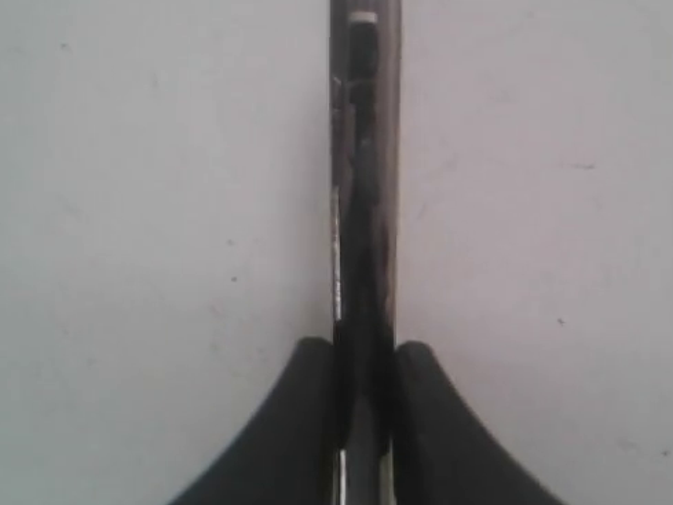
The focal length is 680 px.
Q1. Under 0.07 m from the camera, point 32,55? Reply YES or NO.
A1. NO

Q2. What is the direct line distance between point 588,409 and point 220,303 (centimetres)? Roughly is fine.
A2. 8 cm

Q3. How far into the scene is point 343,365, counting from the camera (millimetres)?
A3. 119 mm

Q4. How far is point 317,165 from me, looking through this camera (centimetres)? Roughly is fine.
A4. 13 cm

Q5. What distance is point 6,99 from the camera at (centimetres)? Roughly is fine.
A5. 13 cm

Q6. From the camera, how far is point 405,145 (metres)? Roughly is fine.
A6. 0.13 m

